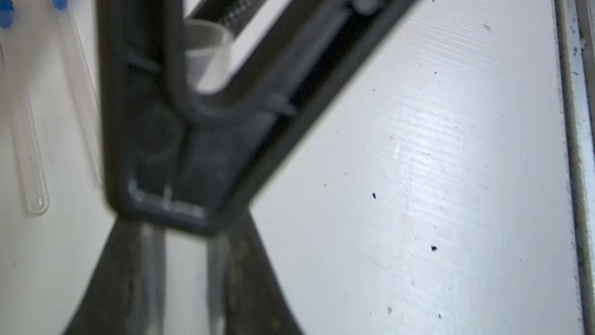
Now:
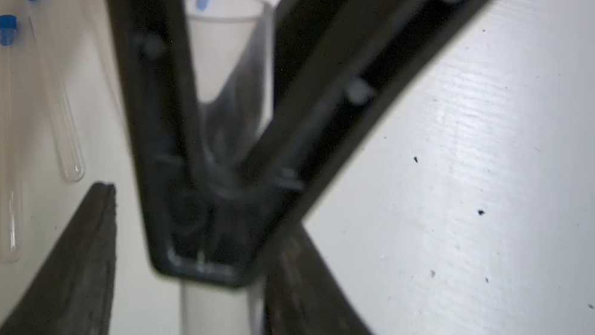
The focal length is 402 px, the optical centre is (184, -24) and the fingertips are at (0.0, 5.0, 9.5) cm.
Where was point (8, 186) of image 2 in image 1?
out of view
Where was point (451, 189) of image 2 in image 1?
[407, 225]
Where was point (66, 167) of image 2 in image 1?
[29, 200]
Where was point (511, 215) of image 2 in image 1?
[462, 251]
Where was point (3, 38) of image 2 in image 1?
out of view
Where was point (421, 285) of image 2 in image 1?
[378, 322]
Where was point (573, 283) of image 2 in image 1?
[518, 319]
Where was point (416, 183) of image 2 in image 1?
[374, 220]
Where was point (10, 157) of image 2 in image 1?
out of view
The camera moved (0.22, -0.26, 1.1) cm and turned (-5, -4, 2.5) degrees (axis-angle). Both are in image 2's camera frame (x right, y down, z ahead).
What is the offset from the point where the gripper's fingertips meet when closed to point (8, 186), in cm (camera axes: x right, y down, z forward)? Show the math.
Same point in image 1: out of view, so can't triangulate
Depth: about 27.8 cm
Right of the camera: about -12.2 cm
Down from the camera: about 13.6 cm
Offset = (right, down, depth) - fingertips = (-12.2, 13.6, 27.8) - (0.0, 5.0, 9.5) = (-12.2, 8.6, 18.3) cm
Between the fingers? no
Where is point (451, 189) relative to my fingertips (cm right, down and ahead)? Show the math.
Same point in image 1: (407, 225)
Lens distortion: small, but non-square pixels can throw off triangulation
Depth: about 24.2 cm
Right of the camera: about 16.1 cm
Down from the camera: about 12.1 cm
Offset = (right, down, depth) - fingertips = (16.1, 12.1, 24.2) - (0.0, 5.0, 9.5) = (16.1, 7.1, 14.7) cm
Between the fingers? no
